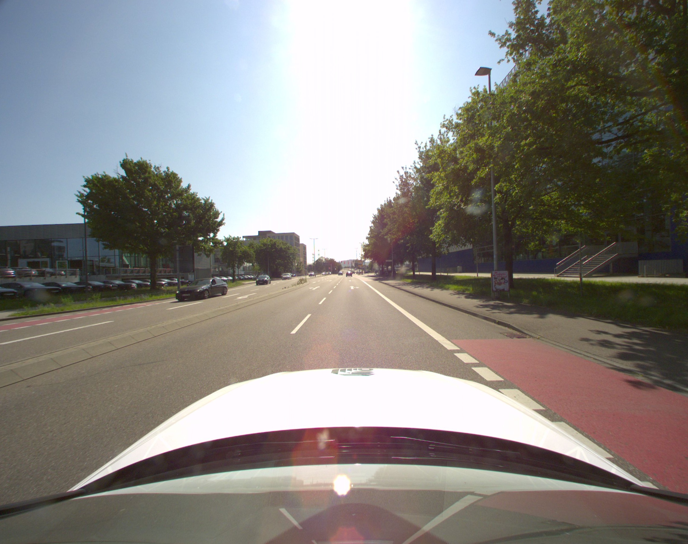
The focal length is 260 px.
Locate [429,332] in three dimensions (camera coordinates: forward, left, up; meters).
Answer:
(6.32, -1.97, -1.50)

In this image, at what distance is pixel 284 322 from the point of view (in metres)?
7.87

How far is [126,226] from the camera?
76.4ft

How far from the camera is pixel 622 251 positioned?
21.9 metres

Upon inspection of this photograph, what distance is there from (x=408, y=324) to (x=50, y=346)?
8.69 metres

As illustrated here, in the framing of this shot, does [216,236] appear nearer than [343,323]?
No

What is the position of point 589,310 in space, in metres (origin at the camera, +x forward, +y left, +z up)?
(7.42, -6.94, -1.14)

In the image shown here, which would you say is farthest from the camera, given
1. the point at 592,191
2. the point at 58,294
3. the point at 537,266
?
the point at 537,266

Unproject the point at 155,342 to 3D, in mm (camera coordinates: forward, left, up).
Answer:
(5884, 4414, -1619)

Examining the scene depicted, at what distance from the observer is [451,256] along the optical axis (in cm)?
6202

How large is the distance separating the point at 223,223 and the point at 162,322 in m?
26.3

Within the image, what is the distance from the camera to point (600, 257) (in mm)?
21911

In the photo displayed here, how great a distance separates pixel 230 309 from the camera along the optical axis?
10.5 metres

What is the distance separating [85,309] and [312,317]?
1549cm

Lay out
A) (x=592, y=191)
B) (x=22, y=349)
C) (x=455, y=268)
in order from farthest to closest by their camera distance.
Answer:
(x=455, y=268) > (x=592, y=191) > (x=22, y=349)

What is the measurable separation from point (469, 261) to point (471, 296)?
4396 cm

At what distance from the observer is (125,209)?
22.7 metres

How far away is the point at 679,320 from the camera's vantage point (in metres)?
5.38

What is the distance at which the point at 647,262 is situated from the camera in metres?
21.2

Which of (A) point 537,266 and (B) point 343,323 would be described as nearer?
(B) point 343,323

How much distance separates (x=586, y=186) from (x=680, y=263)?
2069 cm

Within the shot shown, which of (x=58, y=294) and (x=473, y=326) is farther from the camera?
(x=58, y=294)

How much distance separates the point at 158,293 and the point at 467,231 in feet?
95.0
